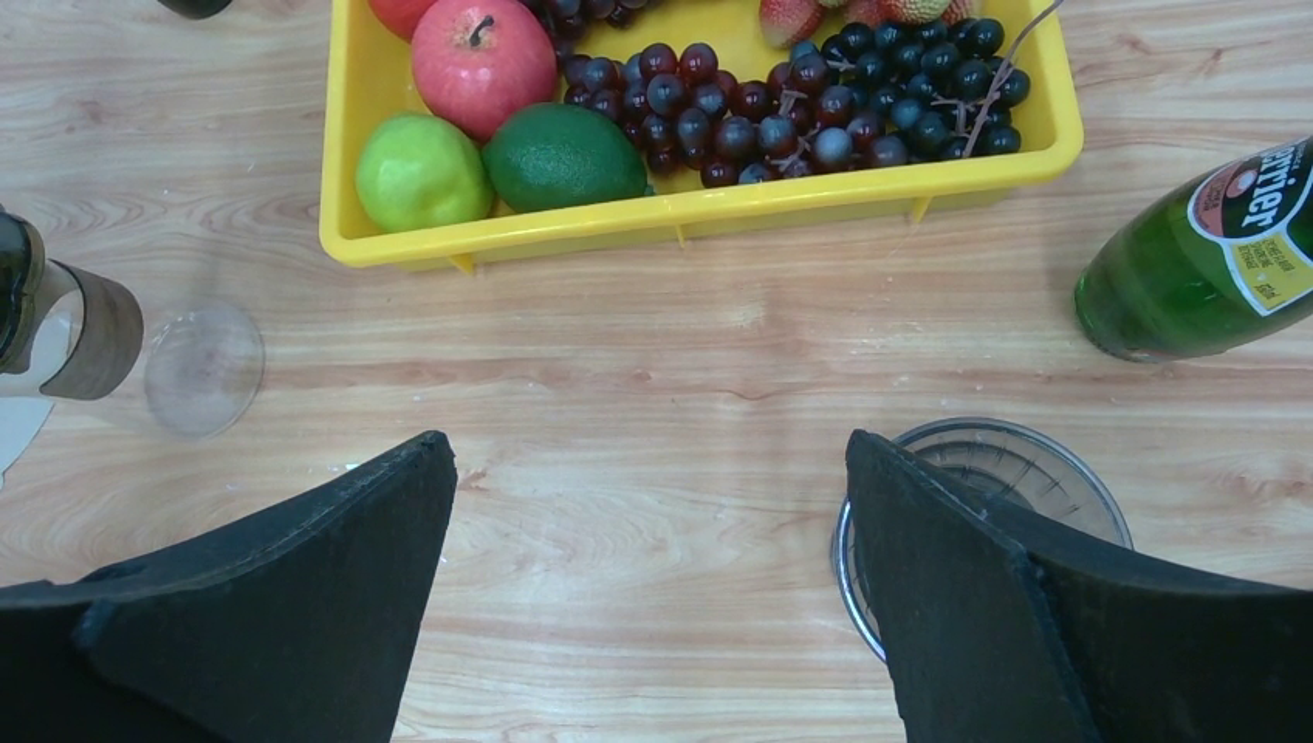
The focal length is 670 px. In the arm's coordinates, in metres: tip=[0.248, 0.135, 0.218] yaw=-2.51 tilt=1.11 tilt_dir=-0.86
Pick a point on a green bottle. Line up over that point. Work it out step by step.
Green bottle: at (1196, 282)
Where the gripper would land: (705, 491)
Error right in the picture ≈ 0.196 m
Error up in the picture ≈ 0.071 m
Picture right, in the arm's axes = (cos(yaw), sin(yaw)) = (cos(-2.51), sin(-2.51)) = (-0.807, -0.590)
Picture up, in the arm's axes = (-sin(yaw), cos(yaw)) = (0.590, -0.807)
Move = error right · picture right + error up · picture up = 0.196 · (-0.807, -0.590) + 0.071 · (0.590, -0.807) = (-0.116, -0.173) m
New position = tip + move = (0.248, 0.135) + (-0.116, -0.173) = (0.132, -0.038) m
Distance to move = √((-0.116)² + (-0.173)²) = 0.208 m
Already lined up (within 0.02 m)? 0.208 ≥ 0.02, so no
